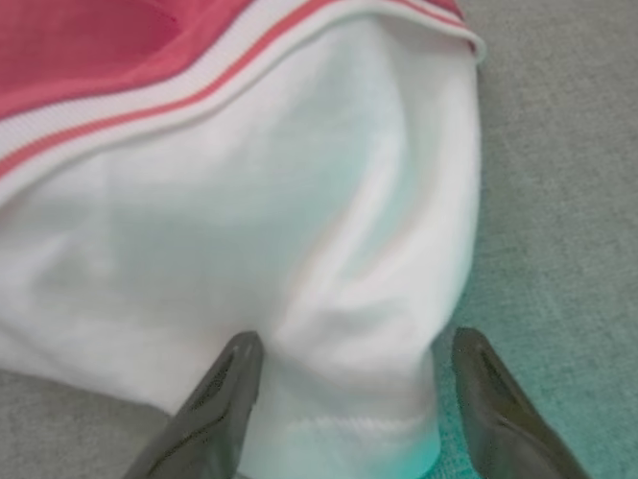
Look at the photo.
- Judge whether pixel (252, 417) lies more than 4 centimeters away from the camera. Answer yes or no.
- yes
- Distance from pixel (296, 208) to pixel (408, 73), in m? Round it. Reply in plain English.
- Pixel (408, 73) and pixel (296, 208) are 0.04 meters apart.
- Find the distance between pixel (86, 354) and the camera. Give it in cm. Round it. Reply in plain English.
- In camera coordinates, pixel (86, 354) has a depth of 9 centimeters.
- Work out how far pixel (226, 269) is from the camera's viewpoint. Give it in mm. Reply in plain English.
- In camera coordinates, pixel (226, 269) has a depth of 99 millimeters.
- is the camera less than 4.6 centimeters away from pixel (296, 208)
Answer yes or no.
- no
